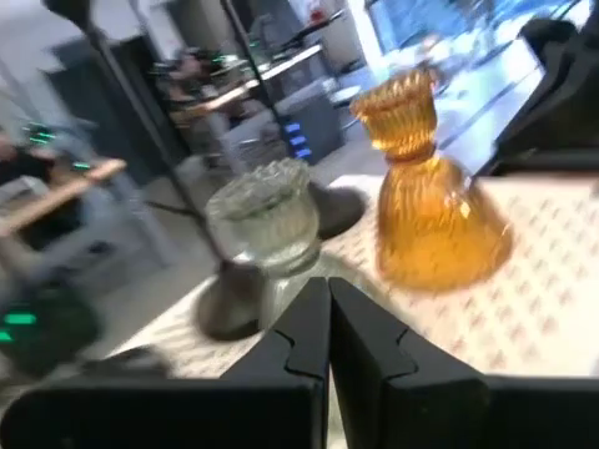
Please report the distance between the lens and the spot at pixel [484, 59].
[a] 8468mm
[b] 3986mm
b
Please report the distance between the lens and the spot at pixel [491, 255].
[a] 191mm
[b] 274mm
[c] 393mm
a
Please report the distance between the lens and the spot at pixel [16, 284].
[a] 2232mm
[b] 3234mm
a
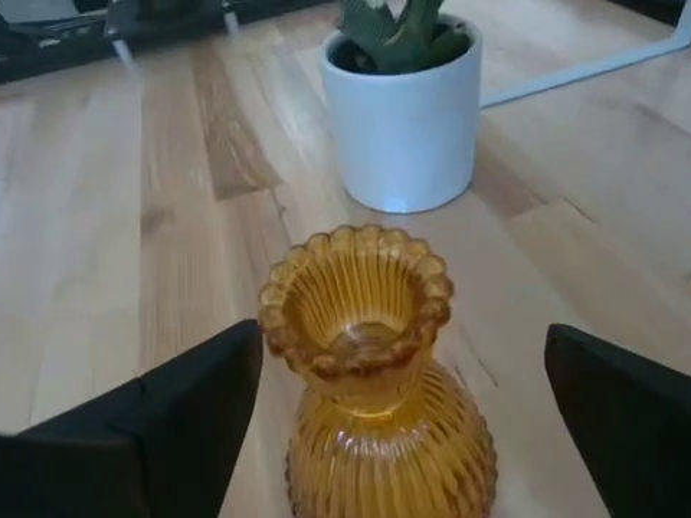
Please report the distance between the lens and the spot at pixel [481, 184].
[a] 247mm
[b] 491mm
a
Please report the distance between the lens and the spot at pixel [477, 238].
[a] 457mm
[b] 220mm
b
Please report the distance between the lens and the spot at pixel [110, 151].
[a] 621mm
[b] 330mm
b
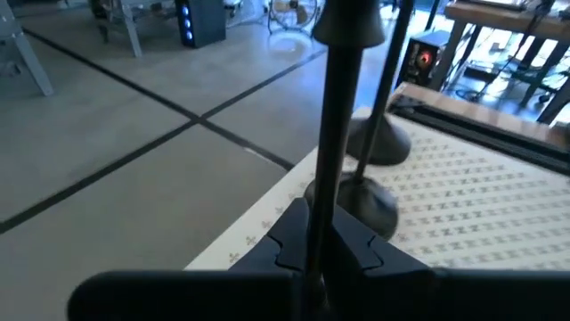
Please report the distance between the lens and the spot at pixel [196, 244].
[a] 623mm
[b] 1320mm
b
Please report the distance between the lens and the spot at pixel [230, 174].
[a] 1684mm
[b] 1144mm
a
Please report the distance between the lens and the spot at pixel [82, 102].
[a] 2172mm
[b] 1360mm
a
